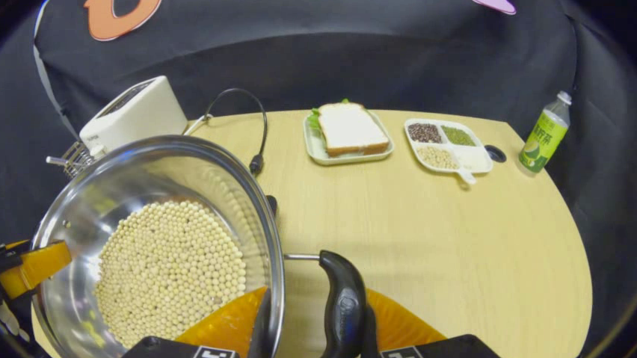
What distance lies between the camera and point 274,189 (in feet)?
1.20

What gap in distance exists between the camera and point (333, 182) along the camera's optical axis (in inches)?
14.62

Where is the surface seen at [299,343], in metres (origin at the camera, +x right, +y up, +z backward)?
(-0.018, -0.199, -0.201)

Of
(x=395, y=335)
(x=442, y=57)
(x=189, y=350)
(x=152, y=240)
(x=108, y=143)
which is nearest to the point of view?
(x=189, y=350)

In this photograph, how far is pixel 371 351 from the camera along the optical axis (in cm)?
6.6

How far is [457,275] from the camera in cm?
24.8

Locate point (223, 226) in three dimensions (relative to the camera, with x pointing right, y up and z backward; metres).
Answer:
(-0.083, -0.046, -0.195)

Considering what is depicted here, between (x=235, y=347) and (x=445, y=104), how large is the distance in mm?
751

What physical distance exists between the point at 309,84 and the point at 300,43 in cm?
12.6

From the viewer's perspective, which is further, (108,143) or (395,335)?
(108,143)

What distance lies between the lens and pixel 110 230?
0.19m

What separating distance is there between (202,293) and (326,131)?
32.7 centimetres

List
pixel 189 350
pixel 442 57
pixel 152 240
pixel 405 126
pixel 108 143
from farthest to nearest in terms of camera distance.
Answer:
pixel 442 57
pixel 405 126
pixel 108 143
pixel 152 240
pixel 189 350

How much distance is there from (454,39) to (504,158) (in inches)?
14.40

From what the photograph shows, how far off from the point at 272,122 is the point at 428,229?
38.5cm

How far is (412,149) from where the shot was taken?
42.1 centimetres

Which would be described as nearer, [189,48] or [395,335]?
[395,335]

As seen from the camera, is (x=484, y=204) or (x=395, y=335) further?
(x=484, y=204)

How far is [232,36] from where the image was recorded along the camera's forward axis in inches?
18.18

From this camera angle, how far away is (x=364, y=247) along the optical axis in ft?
0.95

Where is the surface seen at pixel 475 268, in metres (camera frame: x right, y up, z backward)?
(0.212, -0.129, -0.251)

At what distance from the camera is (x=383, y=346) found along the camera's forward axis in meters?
0.07

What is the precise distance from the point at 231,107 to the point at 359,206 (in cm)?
44.9
